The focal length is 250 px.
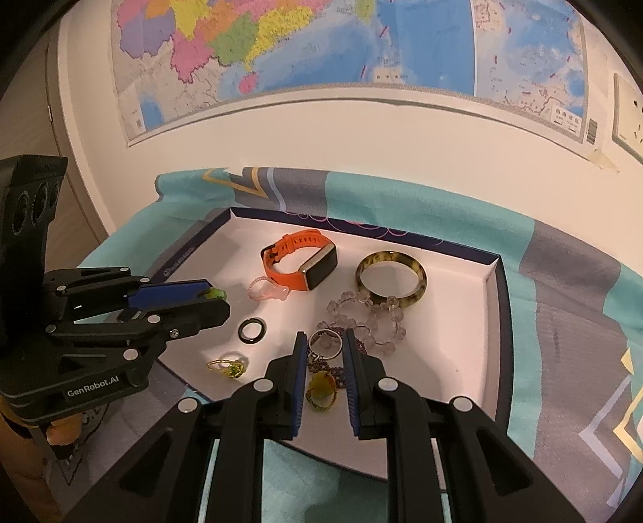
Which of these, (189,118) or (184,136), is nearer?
(189,118)

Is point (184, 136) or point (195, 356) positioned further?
point (184, 136)

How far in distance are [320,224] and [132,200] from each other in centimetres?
81.3

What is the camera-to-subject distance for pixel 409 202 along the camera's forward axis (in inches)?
9.97

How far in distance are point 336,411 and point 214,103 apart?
1.389ft

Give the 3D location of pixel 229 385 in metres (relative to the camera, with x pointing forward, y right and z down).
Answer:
(0.152, -0.066, 0.075)

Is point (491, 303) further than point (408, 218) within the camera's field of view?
No

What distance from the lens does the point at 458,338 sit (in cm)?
16.1

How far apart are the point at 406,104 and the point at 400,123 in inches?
0.91

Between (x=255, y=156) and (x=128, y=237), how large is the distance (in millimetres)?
264

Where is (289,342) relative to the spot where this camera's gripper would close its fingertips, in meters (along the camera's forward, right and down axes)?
(0.046, -0.026, 0.010)

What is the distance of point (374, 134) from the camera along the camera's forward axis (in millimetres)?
237

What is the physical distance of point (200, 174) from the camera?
0.376 m

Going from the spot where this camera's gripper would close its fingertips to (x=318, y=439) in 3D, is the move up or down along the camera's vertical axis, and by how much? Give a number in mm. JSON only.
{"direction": "down", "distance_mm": 60}

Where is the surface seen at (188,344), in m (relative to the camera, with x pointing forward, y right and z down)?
(0.178, -0.112, 0.055)

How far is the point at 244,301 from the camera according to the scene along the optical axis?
0.674ft

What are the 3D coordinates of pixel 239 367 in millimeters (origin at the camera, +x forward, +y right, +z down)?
(157, -59, 62)

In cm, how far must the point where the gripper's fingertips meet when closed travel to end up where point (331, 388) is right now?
3.3

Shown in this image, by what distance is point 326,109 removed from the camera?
0.239 metres

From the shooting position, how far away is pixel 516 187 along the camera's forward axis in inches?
7.57

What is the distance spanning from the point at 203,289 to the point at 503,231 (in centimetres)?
28.9

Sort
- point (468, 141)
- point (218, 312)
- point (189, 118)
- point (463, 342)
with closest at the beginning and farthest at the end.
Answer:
point (218, 312) → point (463, 342) → point (468, 141) → point (189, 118)

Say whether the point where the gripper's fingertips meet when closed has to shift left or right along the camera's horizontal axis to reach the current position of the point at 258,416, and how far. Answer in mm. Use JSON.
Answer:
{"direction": "left", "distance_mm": 22}

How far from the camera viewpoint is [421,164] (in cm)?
23.6

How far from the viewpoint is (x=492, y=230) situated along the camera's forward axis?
0.718 feet

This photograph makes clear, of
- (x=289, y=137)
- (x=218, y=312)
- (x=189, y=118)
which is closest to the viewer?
(x=218, y=312)

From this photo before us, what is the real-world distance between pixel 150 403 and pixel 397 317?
20.4 cm
